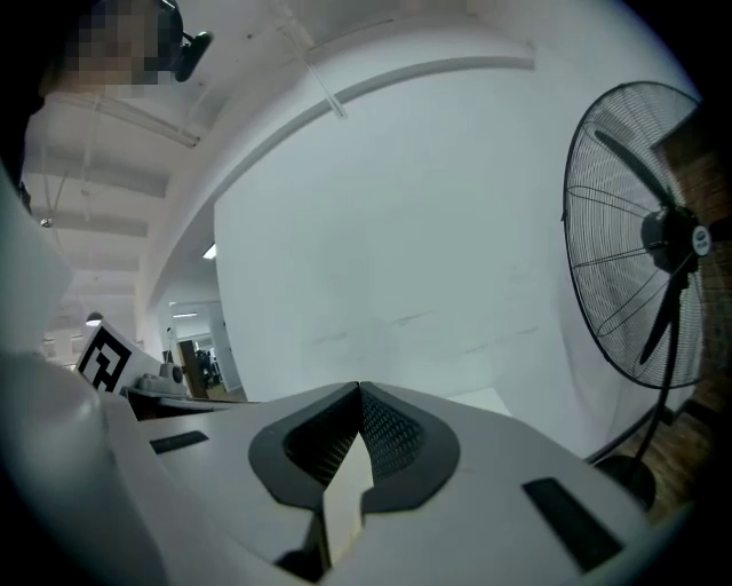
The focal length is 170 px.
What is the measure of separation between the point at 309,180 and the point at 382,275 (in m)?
0.541

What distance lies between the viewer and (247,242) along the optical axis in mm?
797

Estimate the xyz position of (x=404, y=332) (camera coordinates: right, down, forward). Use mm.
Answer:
(137, 124, 551)

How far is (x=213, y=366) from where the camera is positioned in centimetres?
379.2

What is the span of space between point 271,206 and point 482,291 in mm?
954

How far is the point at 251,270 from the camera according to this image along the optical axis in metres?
0.786

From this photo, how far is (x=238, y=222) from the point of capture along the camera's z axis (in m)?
0.831

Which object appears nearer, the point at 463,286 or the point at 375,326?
the point at 463,286

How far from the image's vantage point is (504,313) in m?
0.446

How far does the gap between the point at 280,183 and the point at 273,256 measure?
1.230 feet

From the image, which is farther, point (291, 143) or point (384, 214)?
point (291, 143)

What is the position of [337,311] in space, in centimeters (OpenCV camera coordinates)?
(-9.0, 6.3, 62.9)

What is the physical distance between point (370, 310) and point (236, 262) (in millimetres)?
803

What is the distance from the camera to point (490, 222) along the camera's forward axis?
456 millimetres

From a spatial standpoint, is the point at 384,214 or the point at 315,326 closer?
the point at 384,214

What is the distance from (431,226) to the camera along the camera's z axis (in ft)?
1.700

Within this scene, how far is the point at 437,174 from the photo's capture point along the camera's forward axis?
503 millimetres

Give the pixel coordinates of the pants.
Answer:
(342, 504)
